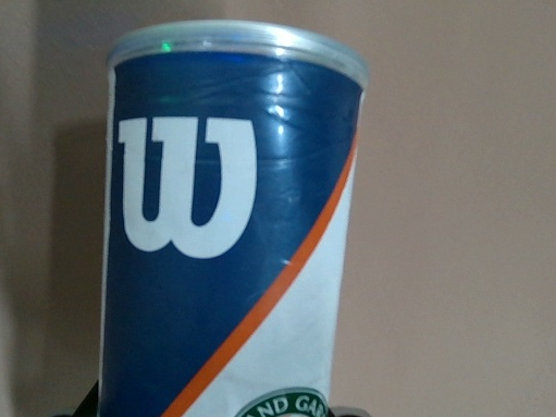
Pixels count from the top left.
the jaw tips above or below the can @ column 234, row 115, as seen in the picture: below
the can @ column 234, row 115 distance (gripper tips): 11.1 cm
